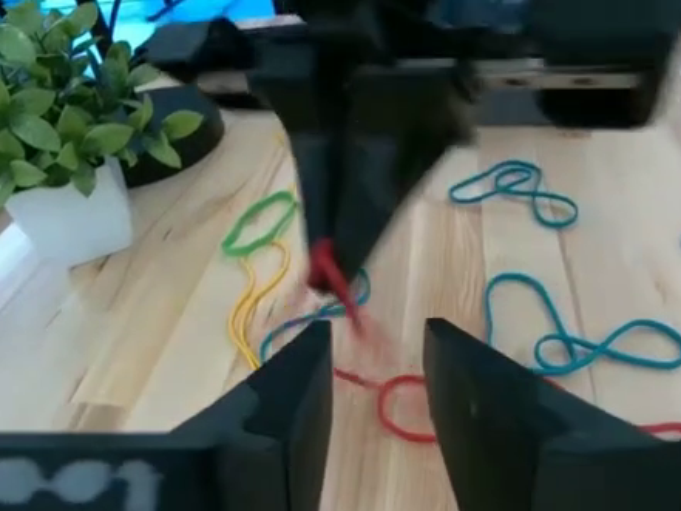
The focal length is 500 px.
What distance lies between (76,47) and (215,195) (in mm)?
139

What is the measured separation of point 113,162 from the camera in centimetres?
32.5

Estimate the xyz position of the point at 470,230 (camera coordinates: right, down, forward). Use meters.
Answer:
(0.083, -0.016, 0.320)

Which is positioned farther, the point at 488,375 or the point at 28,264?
the point at 28,264

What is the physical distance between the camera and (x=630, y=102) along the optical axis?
0.162m

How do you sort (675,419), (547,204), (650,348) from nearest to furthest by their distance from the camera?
1. (675,419)
2. (650,348)
3. (547,204)

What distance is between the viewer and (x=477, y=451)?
77mm

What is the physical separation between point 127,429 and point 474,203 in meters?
0.251

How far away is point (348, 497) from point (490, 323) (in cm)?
11.3

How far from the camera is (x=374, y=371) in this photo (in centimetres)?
25.0

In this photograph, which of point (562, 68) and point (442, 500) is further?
point (442, 500)

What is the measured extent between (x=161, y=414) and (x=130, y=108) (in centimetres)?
18.4

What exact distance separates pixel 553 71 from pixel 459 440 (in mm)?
116

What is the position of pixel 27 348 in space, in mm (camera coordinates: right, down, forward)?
(-187, 55, 295)

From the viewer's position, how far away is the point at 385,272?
303 millimetres

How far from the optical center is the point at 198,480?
3.5 cm

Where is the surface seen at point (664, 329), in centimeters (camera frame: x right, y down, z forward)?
(15.8, 3.6, 24.3)

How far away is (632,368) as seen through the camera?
0.758 feet

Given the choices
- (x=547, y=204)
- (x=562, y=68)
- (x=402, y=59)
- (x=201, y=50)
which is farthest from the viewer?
(x=547, y=204)

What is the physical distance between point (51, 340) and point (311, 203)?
21.5 cm

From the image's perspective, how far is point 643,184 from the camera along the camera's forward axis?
1.088ft

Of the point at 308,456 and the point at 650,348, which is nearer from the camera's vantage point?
the point at 308,456

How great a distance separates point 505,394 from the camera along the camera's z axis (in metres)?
0.071
